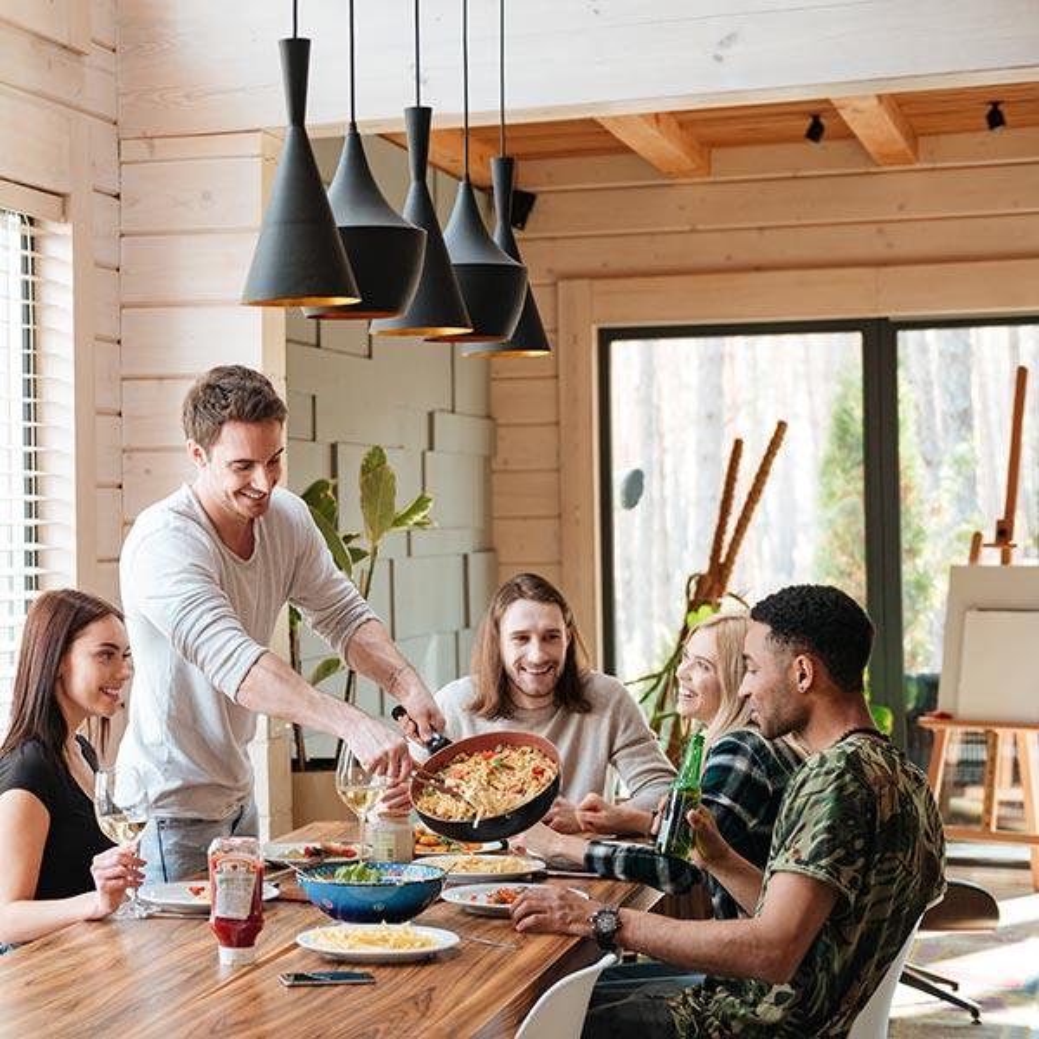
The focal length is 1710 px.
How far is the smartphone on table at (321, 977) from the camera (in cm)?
234.0
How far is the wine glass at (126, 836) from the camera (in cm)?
254.9
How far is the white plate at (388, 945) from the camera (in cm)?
244.9
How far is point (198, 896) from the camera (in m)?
2.796
